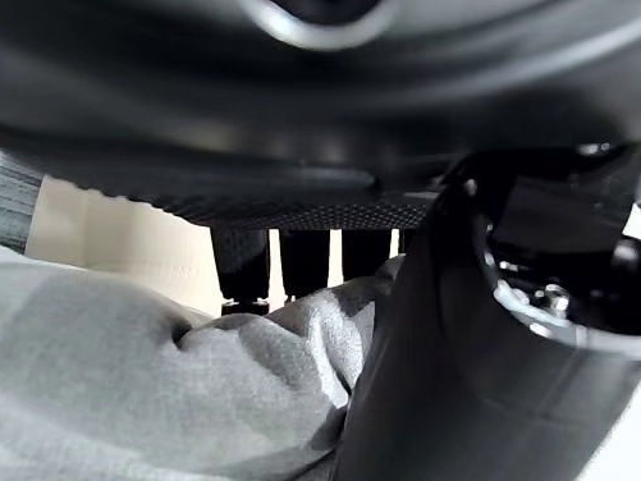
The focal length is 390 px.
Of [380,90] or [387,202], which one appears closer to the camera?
[380,90]

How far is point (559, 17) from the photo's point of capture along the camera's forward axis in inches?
1.86

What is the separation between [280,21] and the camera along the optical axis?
2.05 inches

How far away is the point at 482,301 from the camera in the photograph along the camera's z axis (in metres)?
0.067

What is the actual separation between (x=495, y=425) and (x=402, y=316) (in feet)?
0.097

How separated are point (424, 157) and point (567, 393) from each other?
1.85 inches

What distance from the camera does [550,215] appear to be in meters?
0.062

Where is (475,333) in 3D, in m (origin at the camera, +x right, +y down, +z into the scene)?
(0.030, 0.018, 0.071)

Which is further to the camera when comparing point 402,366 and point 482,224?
point 402,366

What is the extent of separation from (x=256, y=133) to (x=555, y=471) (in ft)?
0.285

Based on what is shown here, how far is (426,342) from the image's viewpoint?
0.083m

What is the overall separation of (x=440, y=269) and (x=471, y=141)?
0.085ft

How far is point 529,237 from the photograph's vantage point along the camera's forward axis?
2.53 inches

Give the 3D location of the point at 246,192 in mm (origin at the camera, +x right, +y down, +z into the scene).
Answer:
(-14, -9, 75)

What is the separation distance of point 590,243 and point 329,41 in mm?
52

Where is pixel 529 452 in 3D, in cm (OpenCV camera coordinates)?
(4.2, 4.3, 7.2)

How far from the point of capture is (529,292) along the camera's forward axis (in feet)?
0.210

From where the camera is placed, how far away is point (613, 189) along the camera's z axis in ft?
0.196

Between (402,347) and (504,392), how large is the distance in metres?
0.025

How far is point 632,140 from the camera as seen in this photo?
0.058 metres
